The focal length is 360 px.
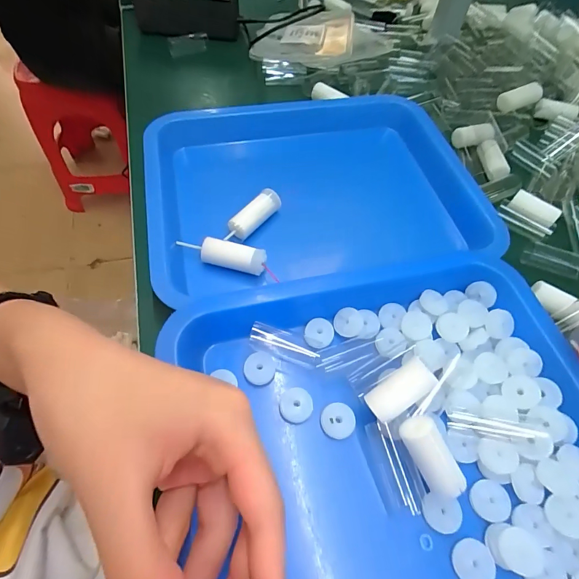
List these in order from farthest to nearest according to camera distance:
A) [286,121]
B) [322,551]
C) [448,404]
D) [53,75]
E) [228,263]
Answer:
[53,75] > [286,121] > [228,263] > [448,404] > [322,551]

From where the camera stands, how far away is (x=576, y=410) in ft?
0.734

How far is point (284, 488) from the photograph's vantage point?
22.1 centimetres

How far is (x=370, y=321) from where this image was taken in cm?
26.4

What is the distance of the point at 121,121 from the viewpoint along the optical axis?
94.3 centimetres

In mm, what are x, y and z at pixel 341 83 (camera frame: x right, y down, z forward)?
(65, -257, 440)

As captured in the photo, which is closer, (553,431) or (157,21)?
(553,431)

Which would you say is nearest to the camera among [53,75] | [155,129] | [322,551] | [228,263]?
[322,551]

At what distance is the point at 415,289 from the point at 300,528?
178 millimetres

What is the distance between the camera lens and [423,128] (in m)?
0.373

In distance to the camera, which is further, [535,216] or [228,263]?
[535,216]

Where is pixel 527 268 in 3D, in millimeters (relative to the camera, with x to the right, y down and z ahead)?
(207, -18, 311)

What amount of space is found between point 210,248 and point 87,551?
27.1 cm

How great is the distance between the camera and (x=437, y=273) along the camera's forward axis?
0.881 feet

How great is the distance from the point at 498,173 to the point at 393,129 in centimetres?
11.9

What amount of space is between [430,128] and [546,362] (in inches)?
10.00

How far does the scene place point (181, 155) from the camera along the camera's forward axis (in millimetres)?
358

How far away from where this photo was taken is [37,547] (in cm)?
26.9

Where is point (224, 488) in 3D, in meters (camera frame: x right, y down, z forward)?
(-0.028, 0.087, 0.157)

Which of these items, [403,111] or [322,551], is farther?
[403,111]

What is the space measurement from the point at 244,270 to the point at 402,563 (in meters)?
0.209

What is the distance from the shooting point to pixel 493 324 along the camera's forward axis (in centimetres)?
25.6

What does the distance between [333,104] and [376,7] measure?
334mm
